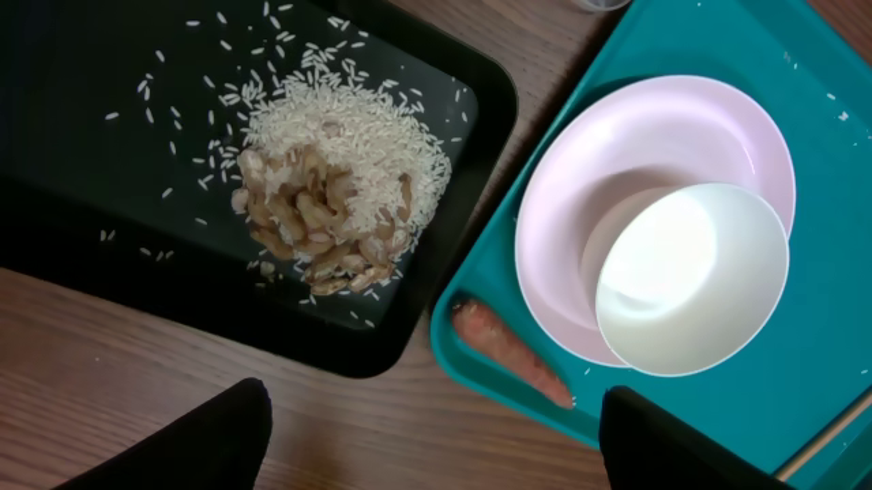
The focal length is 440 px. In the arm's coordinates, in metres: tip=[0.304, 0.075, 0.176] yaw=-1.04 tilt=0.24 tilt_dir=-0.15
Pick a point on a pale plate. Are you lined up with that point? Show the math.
Pale plate: pixel (586, 178)
Spot straight below the gripper: (390, 228)
Offset right in the picture: about 0.120 m
Offset up in the picture: about 0.027 m
Picture right, in the arm's axes = (cos(yaw), sin(yaw)) = (cos(-1.04), sin(-1.04)) = (0.506, -0.862)
Picture up, in the arm's axes = (-sin(yaw), cos(yaw)) = (0.862, 0.506)
Move = offset right * picture right + offset up * picture up = 0.120 * (0.506, -0.862) + 0.027 * (0.862, 0.506) = (0.084, -0.090) m
Target = tip + move = (0.304, 0.075) + (0.084, -0.090) = (0.388, -0.015) m
Length of the move = sqrt(0.084^2 + (-0.090)^2) = 0.123 m
Lined up (within 0.02 m)? 0.123 >= 0.02, so no
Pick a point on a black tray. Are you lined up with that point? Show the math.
Black tray: pixel (82, 204)
Spot straight below the gripper: (390, 228)
Offset right in the picture: about -0.167 m
Offset up in the picture: about 0.014 m
Picture right, in the arm's axes = (cos(yaw), sin(yaw)) = (cos(-1.04), sin(-1.04)) = (0.506, -0.862)
Picture up, in the arm's axes = (-sin(yaw), cos(yaw)) = (0.862, 0.506)
Move = offset right * picture right + offset up * picture up = -0.167 * (0.506, -0.862) + 0.014 * (0.862, 0.506) = (-0.072, 0.151) m
Target = tip + move = (0.304, 0.075) + (-0.072, 0.151) = (0.232, 0.226) m
Length of the move = sqrt((-0.072)^2 + 0.151^2) = 0.167 m
Lined up (within 0.02 m)? 0.167 >= 0.02, so no
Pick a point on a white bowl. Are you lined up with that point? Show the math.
White bowl: pixel (694, 278)
Spot straight below the gripper: (390, 228)
Offset right in the picture: about 0.203 m
Offset up in the picture: about -0.040 m
Picture right, in the arm's axes = (cos(yaw), sin(yaw)) = (cos(-1.04), sin(-1.04)) = (0.506, -0.862)
Picture up, in the arm's axes = (-sin(yaw), cos(yaw)) = (0.862, 0.506)
Move = offset right * picture right + offset up * picture up = 0.203 * (0.506, -0.862) + (-0.040) * (0.862, 0.506) = (0.068, -0.195) m
Target = tip + move = (0.304, 0.075) + (0.068, -0.195) = (0.372, -0.120) m
Length of the move = sqrt(0.068^2 + (-0.195)^2) = 0.207 m
Lined up (within 0.02 m)? 0.207 >= 0.02, so no
